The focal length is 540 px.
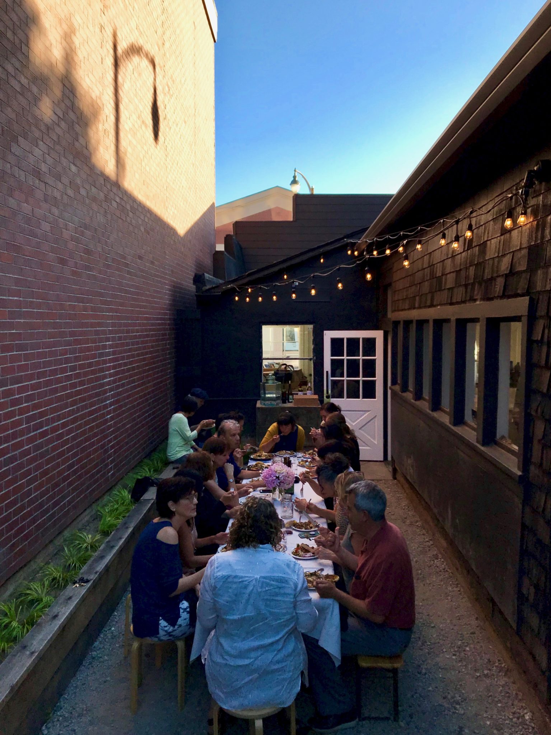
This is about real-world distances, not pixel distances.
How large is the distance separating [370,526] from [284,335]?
52.0 feet

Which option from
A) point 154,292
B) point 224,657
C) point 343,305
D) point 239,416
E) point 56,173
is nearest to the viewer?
point 224,657

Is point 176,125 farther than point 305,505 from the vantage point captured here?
Yes

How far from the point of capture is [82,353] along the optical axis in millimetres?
5312

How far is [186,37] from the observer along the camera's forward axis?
1068cm

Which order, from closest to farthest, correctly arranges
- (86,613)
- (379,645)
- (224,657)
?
(224,657)
(379,645)
(86,613)

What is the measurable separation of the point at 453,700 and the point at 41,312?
4.12 meters

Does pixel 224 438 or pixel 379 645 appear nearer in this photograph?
pixel 379 645

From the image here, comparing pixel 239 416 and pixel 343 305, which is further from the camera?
pixel 343 305

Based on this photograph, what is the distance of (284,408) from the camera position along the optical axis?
9.91m

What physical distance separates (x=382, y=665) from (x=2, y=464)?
2.82 metres

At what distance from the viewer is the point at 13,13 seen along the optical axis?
152 inches

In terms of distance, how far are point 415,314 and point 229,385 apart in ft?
14.6

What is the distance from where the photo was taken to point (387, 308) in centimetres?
991

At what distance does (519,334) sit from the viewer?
420cm

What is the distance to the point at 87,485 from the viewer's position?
543 centimetres

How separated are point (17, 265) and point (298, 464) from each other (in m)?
3.52

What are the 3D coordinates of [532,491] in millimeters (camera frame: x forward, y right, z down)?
(3492, 1663, 801)

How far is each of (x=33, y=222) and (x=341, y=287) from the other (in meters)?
6.52

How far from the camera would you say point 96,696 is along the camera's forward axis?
142 inches

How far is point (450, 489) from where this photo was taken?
540 cm

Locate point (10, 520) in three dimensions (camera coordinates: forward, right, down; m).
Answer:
(3.84, -1.88, 1.09)

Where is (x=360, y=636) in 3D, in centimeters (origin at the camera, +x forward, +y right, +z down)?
(334, 53, 167)
